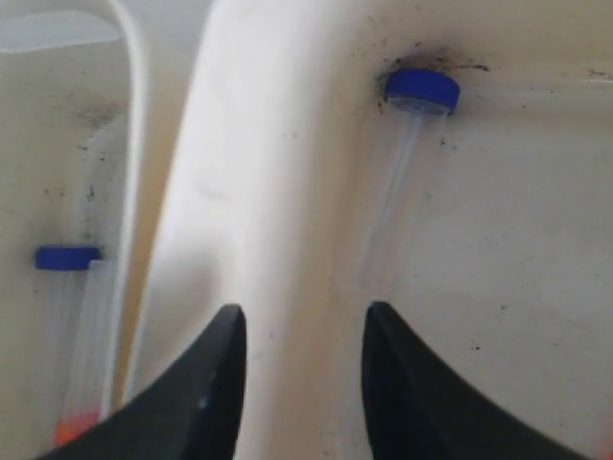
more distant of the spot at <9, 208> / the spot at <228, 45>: the spot at <9, 208>
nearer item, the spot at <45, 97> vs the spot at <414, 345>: the spot at <414, 345>
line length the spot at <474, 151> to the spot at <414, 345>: 6.6 inches
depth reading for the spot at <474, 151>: 9.6 inches
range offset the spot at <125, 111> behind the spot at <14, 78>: 1.9 inches
